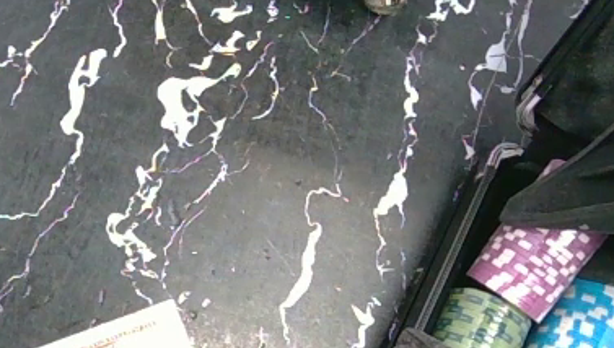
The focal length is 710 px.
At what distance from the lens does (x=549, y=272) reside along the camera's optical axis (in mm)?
346

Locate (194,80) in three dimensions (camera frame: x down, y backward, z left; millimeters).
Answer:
(-50, -387, 62)

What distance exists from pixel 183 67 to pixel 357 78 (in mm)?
98

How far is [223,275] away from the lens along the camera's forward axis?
1.163 feet

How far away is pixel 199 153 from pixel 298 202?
0.058m

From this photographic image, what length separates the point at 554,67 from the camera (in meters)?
0.362

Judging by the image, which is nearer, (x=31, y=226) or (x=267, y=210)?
(x=31, y=226)

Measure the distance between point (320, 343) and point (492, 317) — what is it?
83 millimetres

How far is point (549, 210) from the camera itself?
324 mm

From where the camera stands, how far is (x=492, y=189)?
1.224 ft

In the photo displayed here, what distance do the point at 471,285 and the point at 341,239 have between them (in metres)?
0.069

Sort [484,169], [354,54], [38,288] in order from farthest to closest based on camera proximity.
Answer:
1. [354,54]
2. [484,169]
3. [38,288]

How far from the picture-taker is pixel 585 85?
362mm

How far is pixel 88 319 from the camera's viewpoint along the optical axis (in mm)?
328

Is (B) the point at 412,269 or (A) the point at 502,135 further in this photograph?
(A) the point at 502,135

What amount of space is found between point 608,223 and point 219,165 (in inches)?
7.17

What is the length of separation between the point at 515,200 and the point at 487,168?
34 millimetres

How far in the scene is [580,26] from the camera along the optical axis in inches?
13.81

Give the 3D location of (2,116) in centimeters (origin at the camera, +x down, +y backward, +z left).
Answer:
(-3.1, -35.2, 15.8)

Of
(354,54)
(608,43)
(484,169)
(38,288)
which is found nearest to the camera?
(38,288)

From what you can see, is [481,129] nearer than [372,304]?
No

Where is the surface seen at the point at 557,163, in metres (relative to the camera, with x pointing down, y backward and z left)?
(-0.004, -0.373, -0.121)

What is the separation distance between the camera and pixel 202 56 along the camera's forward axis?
39.3cm
